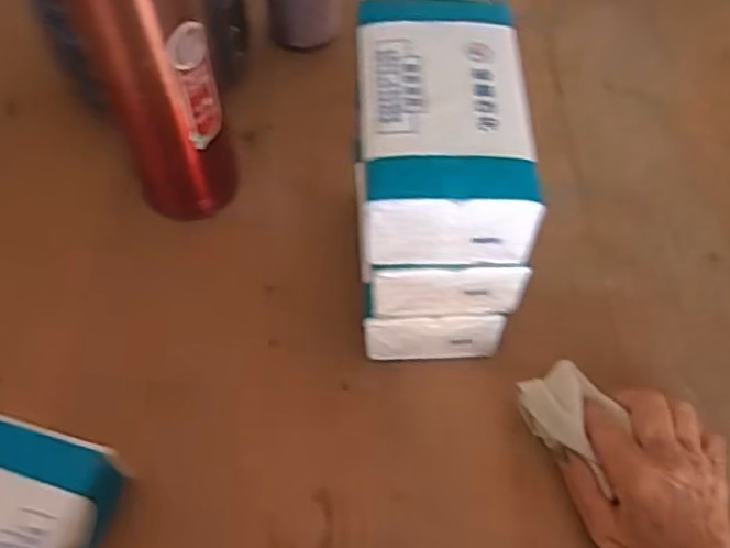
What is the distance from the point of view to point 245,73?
2.174 ft

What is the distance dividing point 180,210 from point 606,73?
389 millimetres

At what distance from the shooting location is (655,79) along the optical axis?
0.67 m

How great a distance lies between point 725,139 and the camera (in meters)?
0.64

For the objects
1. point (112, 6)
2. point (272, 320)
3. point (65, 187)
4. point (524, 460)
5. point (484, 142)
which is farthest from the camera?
point (65, 187)

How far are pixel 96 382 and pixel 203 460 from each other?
100 millimetres

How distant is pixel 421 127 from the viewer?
0.40m

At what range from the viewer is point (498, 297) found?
17.78 inches

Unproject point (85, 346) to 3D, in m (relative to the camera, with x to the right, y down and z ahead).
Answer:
(-0.201, 0.052, 0.534)

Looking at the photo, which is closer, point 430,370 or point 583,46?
point 430,370

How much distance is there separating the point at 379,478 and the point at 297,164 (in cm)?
26.2

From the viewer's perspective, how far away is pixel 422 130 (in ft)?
1.31

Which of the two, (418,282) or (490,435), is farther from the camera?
(490,435)

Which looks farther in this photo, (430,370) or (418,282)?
(430,370)

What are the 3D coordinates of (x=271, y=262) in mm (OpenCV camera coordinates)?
(-71, -8, 564)

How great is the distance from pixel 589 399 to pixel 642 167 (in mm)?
237

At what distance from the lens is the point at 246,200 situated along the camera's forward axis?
59.7 centimetres

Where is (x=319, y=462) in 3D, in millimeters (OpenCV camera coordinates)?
(-30, 124, 485)

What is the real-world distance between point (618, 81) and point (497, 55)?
28.4cm

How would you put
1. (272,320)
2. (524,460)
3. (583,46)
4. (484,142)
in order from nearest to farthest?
(484,142) < (524,460) < (272,320) < (583,46)

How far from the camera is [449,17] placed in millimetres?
463

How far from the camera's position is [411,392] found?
0.51m

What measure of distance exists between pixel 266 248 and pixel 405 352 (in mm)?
143
